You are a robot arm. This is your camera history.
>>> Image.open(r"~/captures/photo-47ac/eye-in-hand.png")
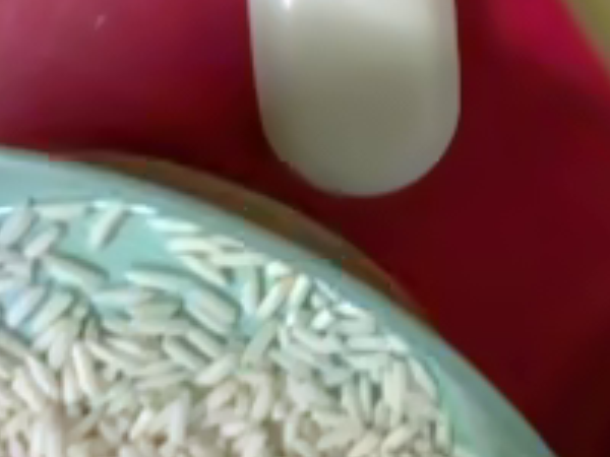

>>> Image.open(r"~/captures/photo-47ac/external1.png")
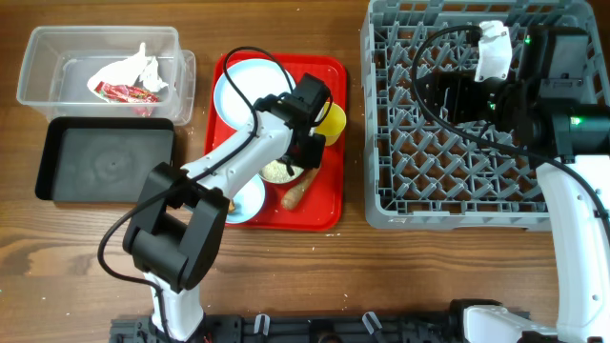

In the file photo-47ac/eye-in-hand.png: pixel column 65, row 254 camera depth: 11.6 centimetres.
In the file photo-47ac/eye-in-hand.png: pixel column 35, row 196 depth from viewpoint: 11.1 centimetres.
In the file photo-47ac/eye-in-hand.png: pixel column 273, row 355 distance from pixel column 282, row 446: 1.1 centimetres.
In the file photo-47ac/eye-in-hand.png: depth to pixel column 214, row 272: 11.5 centimetres.
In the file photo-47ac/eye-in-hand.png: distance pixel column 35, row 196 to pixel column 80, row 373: 2.1 centimetres.
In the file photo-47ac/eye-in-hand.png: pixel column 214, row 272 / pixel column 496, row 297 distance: 3.4 centimetres.
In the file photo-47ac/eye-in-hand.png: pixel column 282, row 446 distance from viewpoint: 11.9 centimetres.
